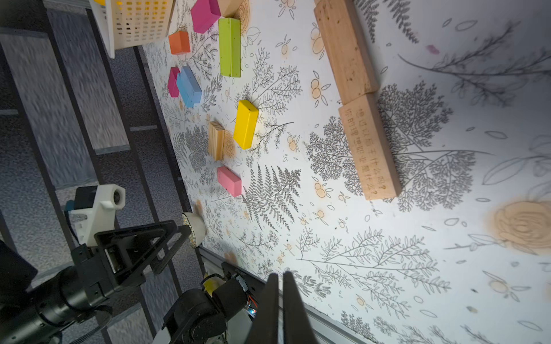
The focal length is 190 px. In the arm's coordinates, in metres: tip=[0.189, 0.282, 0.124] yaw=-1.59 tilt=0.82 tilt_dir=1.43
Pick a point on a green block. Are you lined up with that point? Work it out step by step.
Green block: pixel (228, 24)
Spot straight below the gripper: (377, 200)
Error right in the picture: about -0.198 m
Error up in the picture: about 0.154 m
Picture right, in the arm's axes = (cos(yaw), sin(yaw)) = (cos(-1.59), sin(-1.59)) = (-0.019, -1.000)
Picture up, in the arm's axes = (-sin(yaw), cos(yaw)) = (1.000, -0.019)
Move = error right * picture right + error up * picture up = -0.198 * (-0.019, -1.000) + 0.154 * (1.000, -0.019) = (0.158, 0.195) m
Goal = tip + move = (0.189, 0.282) + (0.158, 0.195) = (0.347, 0.477) m
Length of the move = sqrt(0.158^2 + 0.195^2) = 0.251 m
Lined up (within 0.02 m)? 0.251 >= 0.02, so no
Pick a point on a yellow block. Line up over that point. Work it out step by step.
Yellow block: pixel (247, 112)
Spot straight below the gripper: (377, 200)
Error right in the picture: about -0.167 m
Error up in the picture: about 0.059 m
Picture right, in the arm's axes = (cos(yaw), sin(yaw)) = (cos(-1.59), sin(-1.59)) = (-0.019, -1.000)
Picture up, in the arm's axes = (-sin(yaw), cos(yaw)) = (1.000, -0.019)
Move = error right * picture right + error up * picture up = -0.167 * (-0.019, -1.000) + 0.059 * (1.000, -0.019) = (0.062, 0.166) m
Goal = tip + move = (0.189, 0.282) + (0.062, 0.166) = (0.251, 0.448) m
Length of the move = sqrt(0.062^2 + 0.166^2) = 0.177 m
Lined up to begin with (within 0.02 m)? 0.177 >= 0.02, so no
